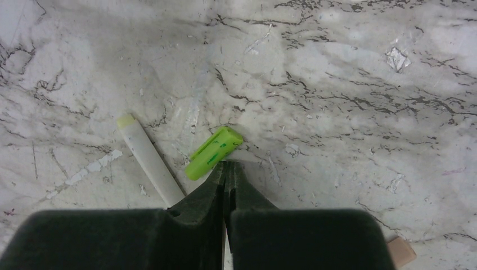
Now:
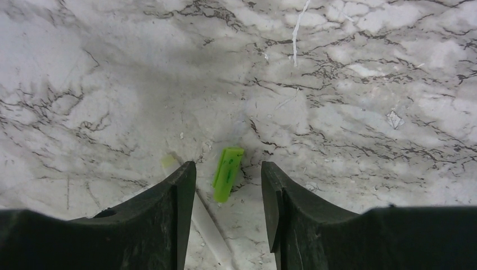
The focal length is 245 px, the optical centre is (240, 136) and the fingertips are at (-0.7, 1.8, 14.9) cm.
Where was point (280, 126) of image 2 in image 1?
[251, 75]
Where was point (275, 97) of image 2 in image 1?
[244, 38]
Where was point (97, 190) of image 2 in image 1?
[62, 157]
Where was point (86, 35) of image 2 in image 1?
out of view
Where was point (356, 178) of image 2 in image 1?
[347, 138]
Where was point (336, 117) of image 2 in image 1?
[320, 60]
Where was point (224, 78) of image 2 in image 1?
[182, 18]
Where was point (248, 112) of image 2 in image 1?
[213, 59]
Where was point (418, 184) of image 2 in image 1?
[429, 144]
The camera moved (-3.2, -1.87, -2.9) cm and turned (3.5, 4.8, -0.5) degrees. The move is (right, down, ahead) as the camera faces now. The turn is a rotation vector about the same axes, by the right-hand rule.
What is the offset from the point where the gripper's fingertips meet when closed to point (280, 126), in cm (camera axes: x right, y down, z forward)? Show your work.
Same point in image 1: (251, 75)
Lens distortion: small
Corrected for the turn = (251, 75) rotated by (-3.5, -4.8, 0.5) degrees = (231, 91)
Shift in x = 231 - 280 = -49 px
Pixels from centre = 231 - 240 = -9 px
Depth = (focal length * move right - pixels from centre * move ahead) / shift = (245 * (-3.2) - (-9) * (-2.9)) / (-49) = (-784 - 26.1) / (-49) = -810.1 / (-49) = 16.5 cm
Right of the camera = (x - centre x) * depth / focal length = (280 - 240) * 16.5 / 245 = 2.7 cm
Down from the camera = (y - centre y) * depth / focal length = (126 - 136) * 16.5 / 245 = -0.7 cm
From the fingertips = (right, down, depth) - fingertips = (2.7, -0.7, 16.5) - (-0.7, 1.8, 14.9) = (3.4, -2.5, 1.6) cm
Between the fingers? no
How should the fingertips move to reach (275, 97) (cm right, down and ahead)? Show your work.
Same point in image 1: (244, 38)
Lens distortion: small
Corrected for the turn = (244, 38) rotated by (-3.5, -4.8, 0.5) degrees = (224, 55)
Shift in x = 224 - 275 = -51 px
Pixels from centre = 224 - 240 = -16 px
Depth = (focal length * move right - pixels from centre * move ahead) / shift = (245 * (-3.2) - (-16) * (-2.9)) / (-51) = (-784 - 46.4) / (-51) = -830.4 / (-51) = 16.3 cm
Right of the camera = (x - centre x) * depth / focal length = (275 - 240) * 16.3 / 245 = 2.3 cm
Down from the camera = (y - centre y) * depth / focal length = (97 - 136) * 16.3 / 245 = -2.6 cm
From the fingertips = (right, down, depth) - fingertips = (2.3, -2.6, 16.3) - (-0.7, 1.8, 14.9) = (3.0, -4.4, 1.4) cm
Between the fingers? no
